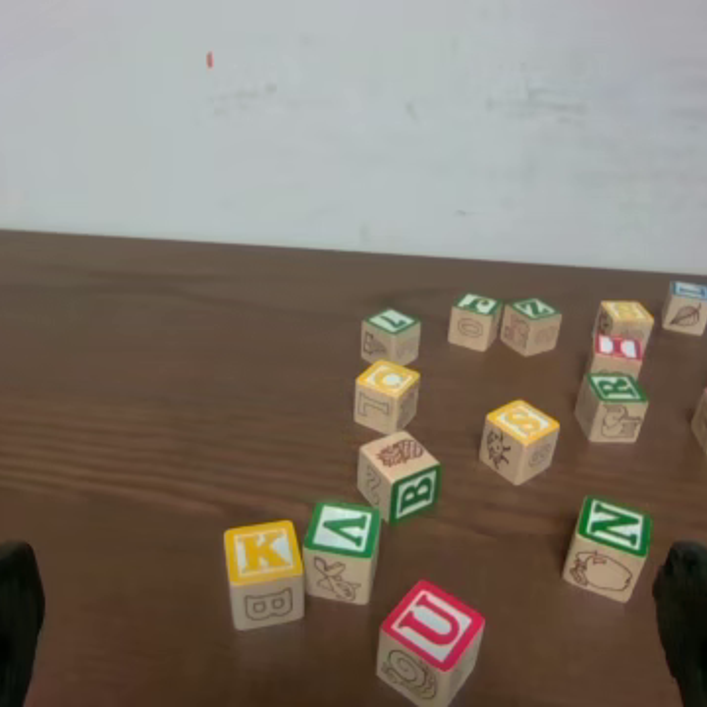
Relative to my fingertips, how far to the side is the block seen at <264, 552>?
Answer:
left 33 mm
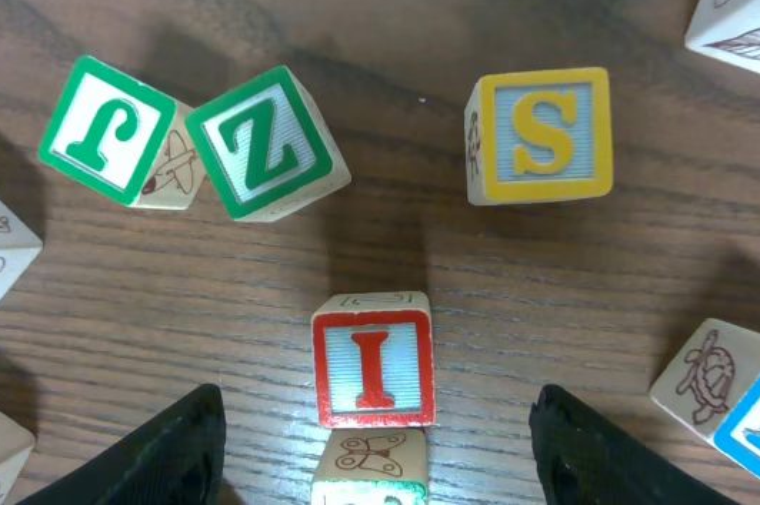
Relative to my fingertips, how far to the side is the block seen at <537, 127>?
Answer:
right 39 mm
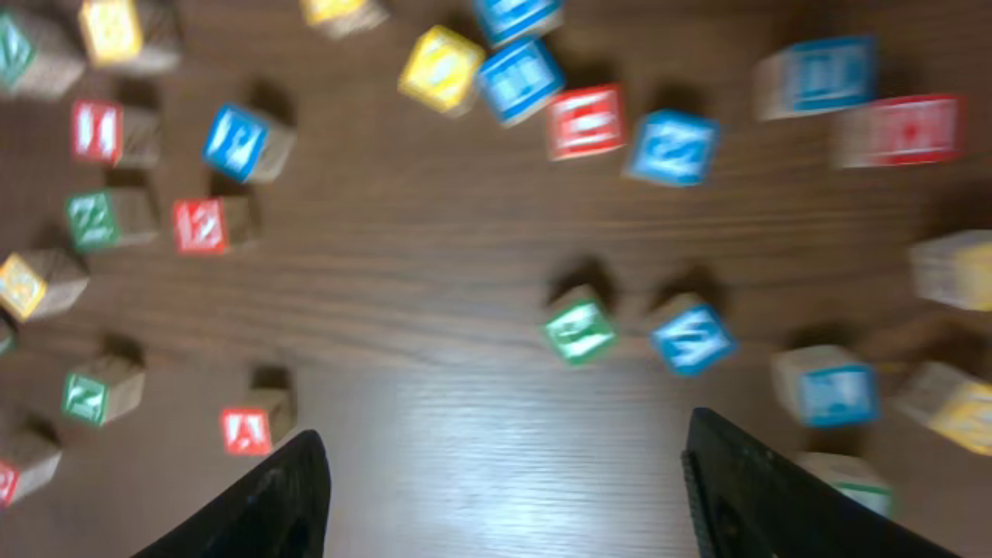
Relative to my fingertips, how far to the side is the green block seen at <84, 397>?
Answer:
left 260 mm
